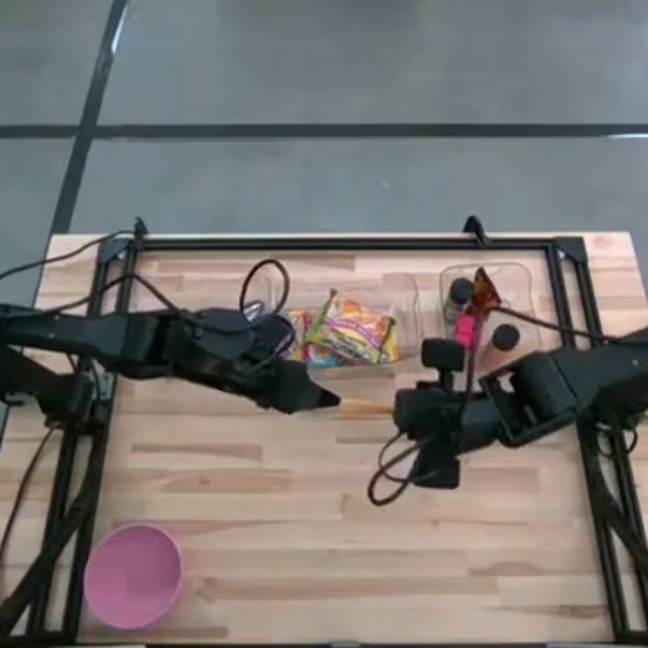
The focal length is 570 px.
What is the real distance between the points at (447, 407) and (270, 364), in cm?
23.5
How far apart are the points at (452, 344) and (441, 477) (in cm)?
16.6
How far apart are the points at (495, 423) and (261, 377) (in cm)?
28.1
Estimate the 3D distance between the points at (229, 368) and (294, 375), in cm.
8.9
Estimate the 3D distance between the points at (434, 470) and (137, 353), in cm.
37.8
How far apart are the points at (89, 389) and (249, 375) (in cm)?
37.1
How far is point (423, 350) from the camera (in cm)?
73.2
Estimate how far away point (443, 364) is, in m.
0.720
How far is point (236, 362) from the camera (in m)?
0.697
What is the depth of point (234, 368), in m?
0.695
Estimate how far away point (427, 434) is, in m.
0.607
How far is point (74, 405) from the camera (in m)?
0.892
